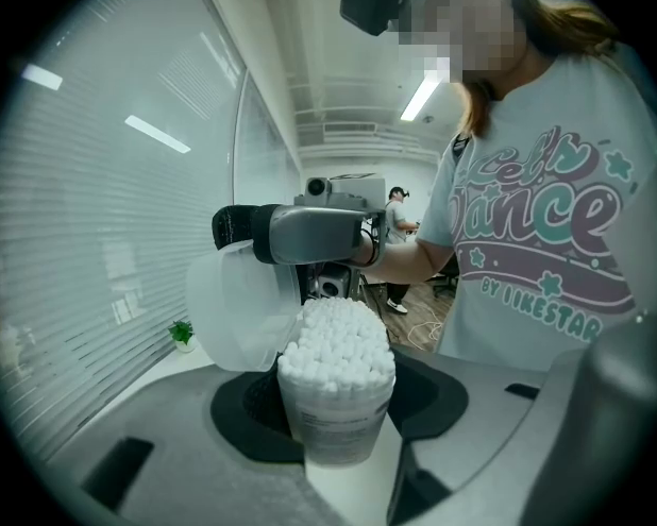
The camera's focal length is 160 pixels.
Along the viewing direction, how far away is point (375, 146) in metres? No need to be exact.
2.5 meters
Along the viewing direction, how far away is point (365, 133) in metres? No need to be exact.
2.4 meters
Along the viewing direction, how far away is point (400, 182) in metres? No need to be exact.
2.9 meters
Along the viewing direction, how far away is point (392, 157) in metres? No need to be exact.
2.9 meters
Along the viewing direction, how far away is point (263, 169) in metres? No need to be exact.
1.1 meters
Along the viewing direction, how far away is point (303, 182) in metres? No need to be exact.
2.9 meters
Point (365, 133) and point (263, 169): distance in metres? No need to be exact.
2.3 meters
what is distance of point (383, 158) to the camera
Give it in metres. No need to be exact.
2.9 meters
